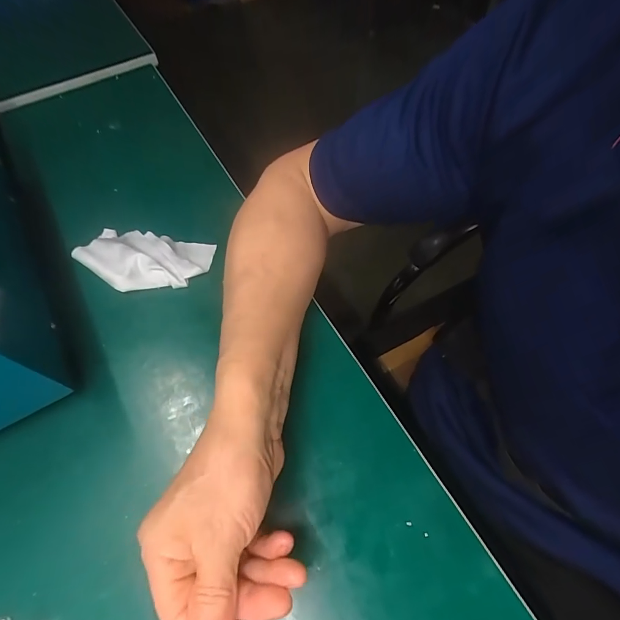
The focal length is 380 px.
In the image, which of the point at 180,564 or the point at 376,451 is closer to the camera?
the point at 180,564

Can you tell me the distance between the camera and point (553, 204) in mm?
206

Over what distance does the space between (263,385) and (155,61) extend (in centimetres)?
56.6

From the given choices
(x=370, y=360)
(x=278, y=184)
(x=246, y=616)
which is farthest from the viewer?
(x=370, y=360)

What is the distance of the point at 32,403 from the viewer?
1.038ft

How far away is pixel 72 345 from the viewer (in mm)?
339

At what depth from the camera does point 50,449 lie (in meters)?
0.307

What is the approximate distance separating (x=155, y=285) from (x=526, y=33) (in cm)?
34.0

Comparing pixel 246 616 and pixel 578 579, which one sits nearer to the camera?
pixel 246 616

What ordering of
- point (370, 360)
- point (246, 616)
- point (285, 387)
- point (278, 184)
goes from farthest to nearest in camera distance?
1. point (370, 360)
2. point (278, 184)
3. point (285, 387)
4. point (246, 616)

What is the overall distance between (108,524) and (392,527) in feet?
0.685

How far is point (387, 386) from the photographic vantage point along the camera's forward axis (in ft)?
2.132

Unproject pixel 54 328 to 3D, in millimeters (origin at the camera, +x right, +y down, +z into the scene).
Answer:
(-226, 16, 335)

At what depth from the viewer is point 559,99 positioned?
0.191 metres

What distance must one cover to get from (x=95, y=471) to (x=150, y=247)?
21.4 cm

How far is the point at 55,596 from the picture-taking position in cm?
25.9

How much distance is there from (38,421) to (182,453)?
0.127m

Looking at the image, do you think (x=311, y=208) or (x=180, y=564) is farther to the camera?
(x=311, y=208)

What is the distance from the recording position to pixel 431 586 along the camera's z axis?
25.5 centimetres

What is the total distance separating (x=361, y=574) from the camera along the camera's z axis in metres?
0.259

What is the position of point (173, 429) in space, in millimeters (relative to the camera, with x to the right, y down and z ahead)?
(-113, 99, 313)

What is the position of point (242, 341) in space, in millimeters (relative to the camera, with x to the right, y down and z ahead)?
(-47, 22, 263)

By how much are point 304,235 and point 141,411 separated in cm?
20.4
